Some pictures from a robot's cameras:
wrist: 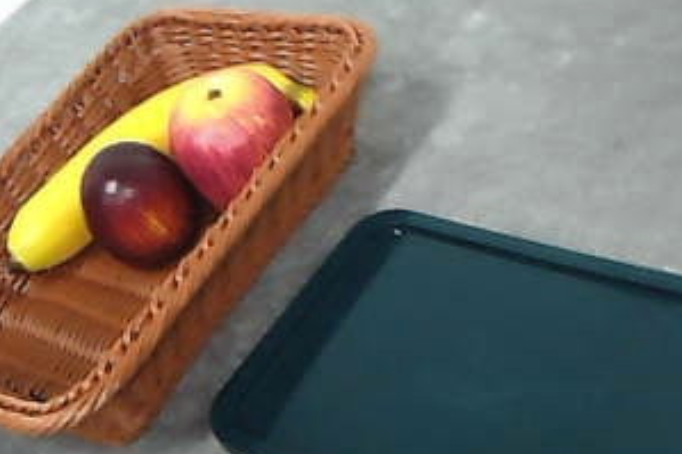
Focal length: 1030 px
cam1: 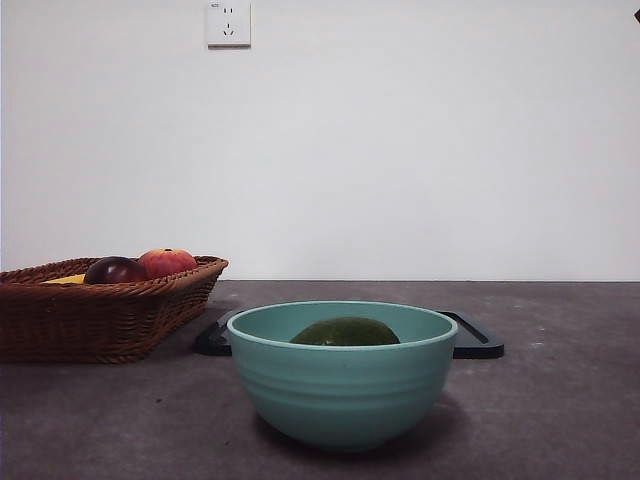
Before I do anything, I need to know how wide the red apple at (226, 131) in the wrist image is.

6.7 cm

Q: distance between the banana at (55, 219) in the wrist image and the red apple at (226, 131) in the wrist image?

11.2 cm

